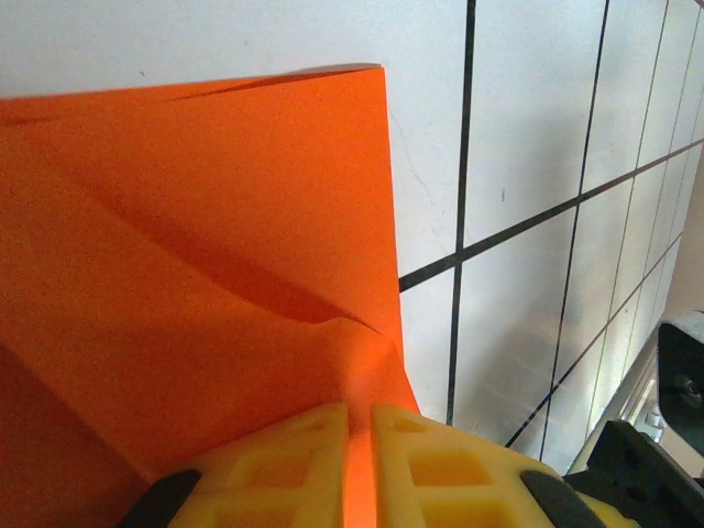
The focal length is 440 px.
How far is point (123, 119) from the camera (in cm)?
5.3
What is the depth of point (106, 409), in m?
0.058
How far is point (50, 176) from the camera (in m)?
0.048
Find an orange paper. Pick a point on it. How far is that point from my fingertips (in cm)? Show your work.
Where the fingertips would meet: pixel (356, 425), depth ≈ 9.4 cm
Orange paper: pixel (199, 275), depth ≈ 6.5 cm
Forward = object depth − fingertip depth = 6.5 − 9.4 = -2.9 cm
Right of the fingertips ≈ -2.4 cm
Down from the fingertips ≈ -3.3 cm
Total distance = √(forward² + right² + down²) = √((-2.9)² + (-2.4)² + (-3.3)²) = 5.0 cm
